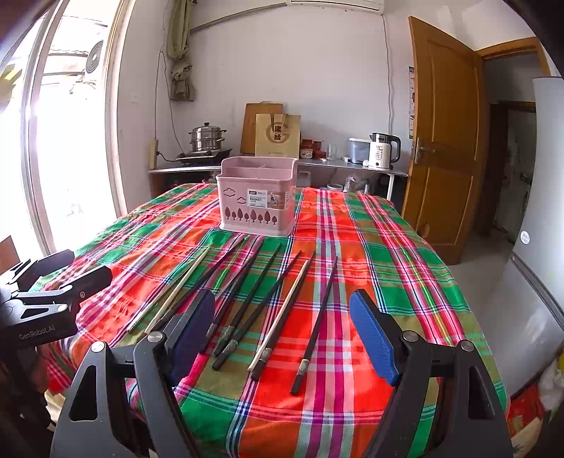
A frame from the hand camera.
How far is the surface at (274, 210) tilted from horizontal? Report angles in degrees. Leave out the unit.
85
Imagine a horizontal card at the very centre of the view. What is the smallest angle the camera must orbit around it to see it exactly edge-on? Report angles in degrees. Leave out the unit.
25
